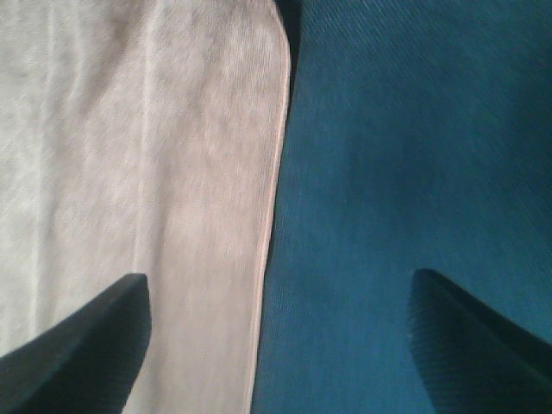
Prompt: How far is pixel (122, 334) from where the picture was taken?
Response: 10.1 cm

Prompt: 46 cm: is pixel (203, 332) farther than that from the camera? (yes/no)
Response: No

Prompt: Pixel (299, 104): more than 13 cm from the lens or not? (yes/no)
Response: Yes

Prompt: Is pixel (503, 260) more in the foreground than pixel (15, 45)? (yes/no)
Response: Yes

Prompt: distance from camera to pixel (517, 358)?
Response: 7.7 cm

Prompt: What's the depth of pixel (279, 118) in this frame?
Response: 21.1 cm

